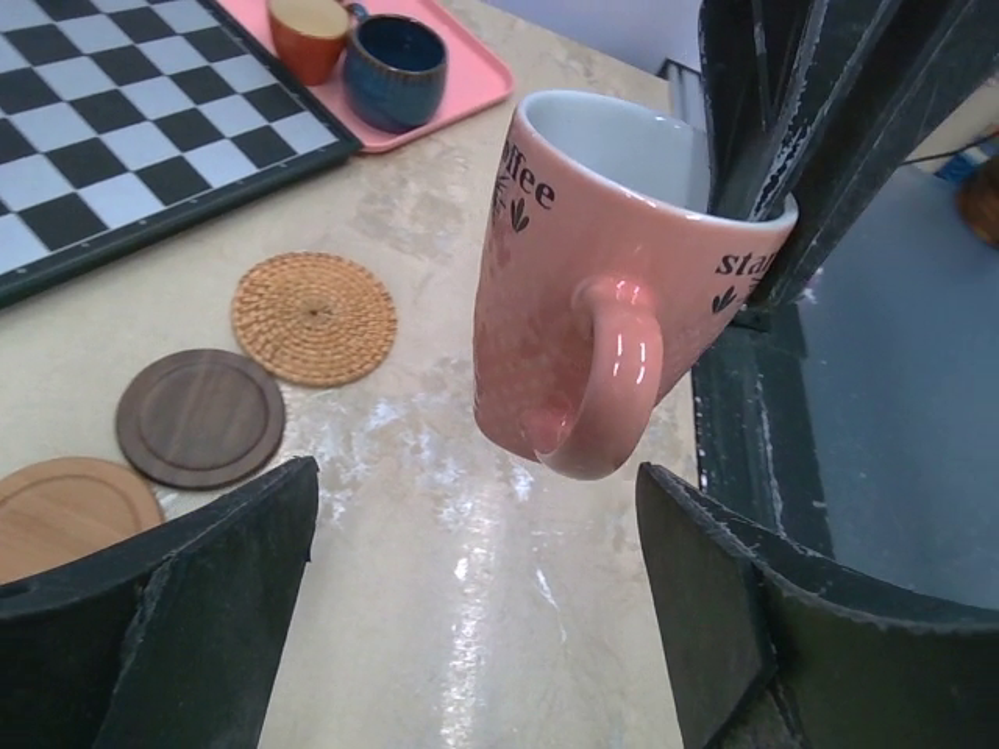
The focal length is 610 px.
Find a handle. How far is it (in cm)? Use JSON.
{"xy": [601, 367], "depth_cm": 11.0}
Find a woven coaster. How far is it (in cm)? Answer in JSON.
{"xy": [314, 317], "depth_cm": 40.7}
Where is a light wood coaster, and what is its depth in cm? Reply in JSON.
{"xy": [61, 515], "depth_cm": 30.4}
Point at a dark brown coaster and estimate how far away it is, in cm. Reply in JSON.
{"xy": [199, 417], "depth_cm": 35.0}
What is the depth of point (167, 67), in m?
0.447
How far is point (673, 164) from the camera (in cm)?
16.3
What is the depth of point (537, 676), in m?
0.350
